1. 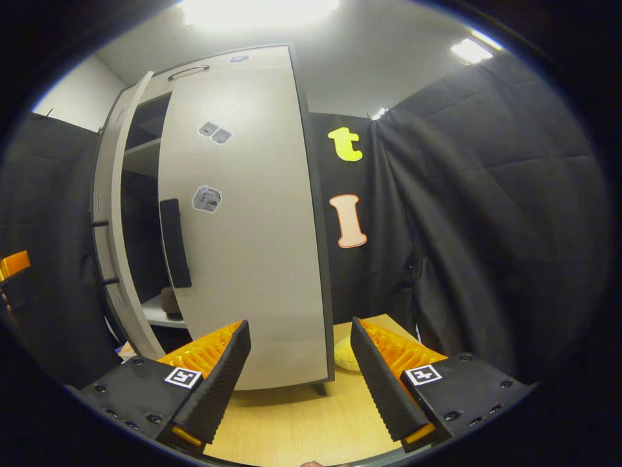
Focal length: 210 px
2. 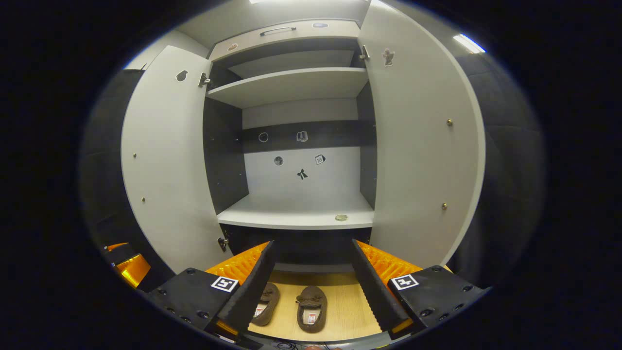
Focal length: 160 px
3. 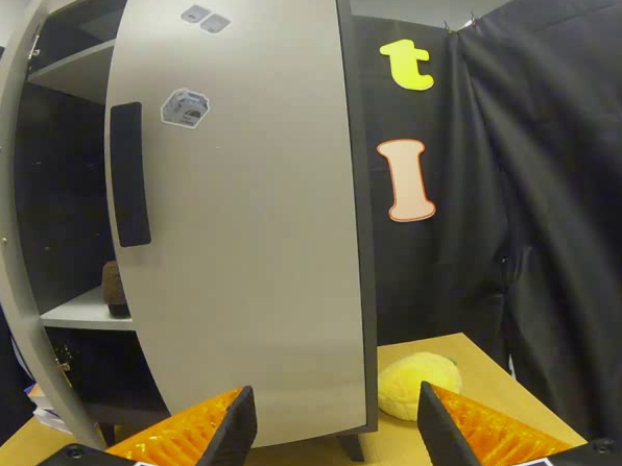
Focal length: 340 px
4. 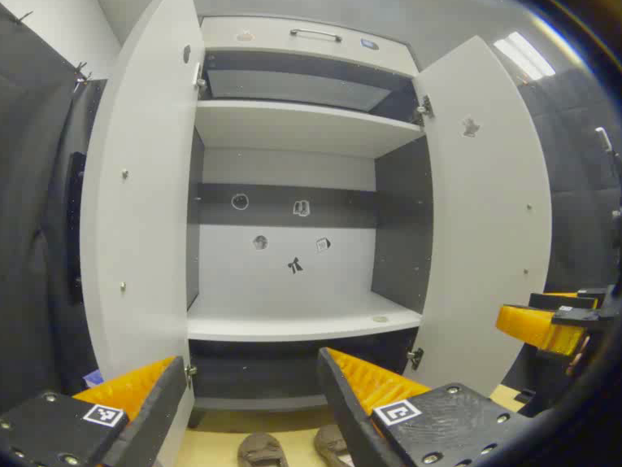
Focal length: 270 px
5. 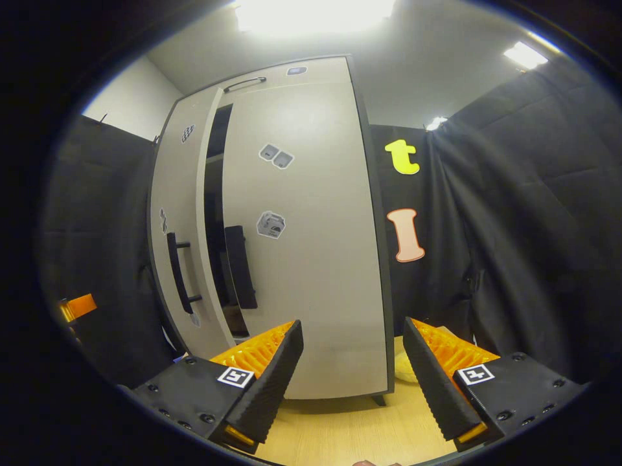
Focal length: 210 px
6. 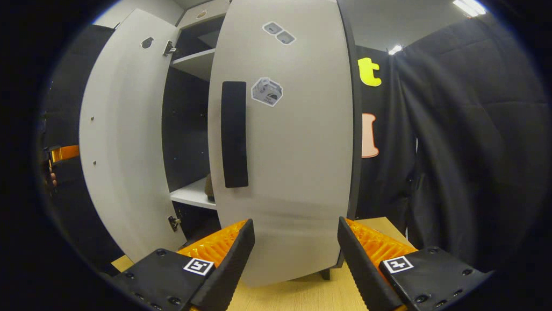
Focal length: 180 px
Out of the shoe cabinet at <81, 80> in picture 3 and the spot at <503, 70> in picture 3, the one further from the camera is the spot at <503, 70> in picture 3.
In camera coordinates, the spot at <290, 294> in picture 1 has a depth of 32.1cm.
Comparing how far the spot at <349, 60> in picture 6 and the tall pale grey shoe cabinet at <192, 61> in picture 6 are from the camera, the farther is the tall pale grey shoe cabinet at <192, 61> in picture 6.
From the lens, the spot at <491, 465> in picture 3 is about 6.4cm away.
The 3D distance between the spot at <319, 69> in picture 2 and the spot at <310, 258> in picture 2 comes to 66.0cm.
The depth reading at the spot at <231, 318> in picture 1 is 29.7cm.
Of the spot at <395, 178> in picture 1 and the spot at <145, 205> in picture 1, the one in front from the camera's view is the spot at <145, 205> in picture 1.
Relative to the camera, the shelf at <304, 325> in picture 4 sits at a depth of 45.1cm.
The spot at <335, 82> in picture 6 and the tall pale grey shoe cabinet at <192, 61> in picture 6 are 41.7cm apart.
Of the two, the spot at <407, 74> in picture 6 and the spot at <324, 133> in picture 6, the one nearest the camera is the spot at <324, 133> in picture 6.
